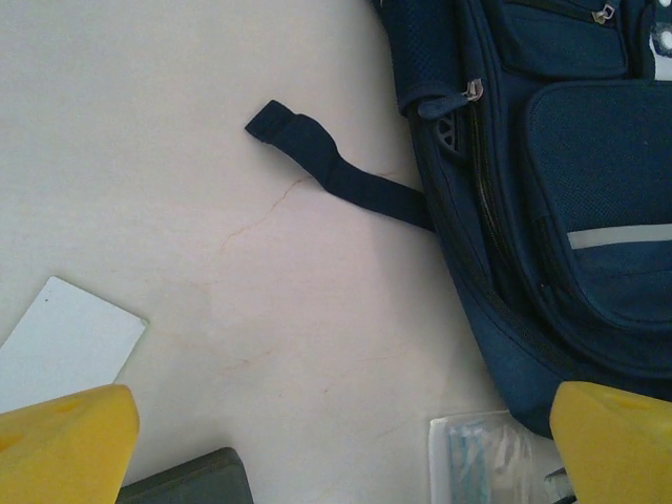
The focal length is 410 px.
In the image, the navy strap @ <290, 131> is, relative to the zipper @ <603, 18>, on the left.
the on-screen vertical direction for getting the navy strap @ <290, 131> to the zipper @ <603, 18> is up
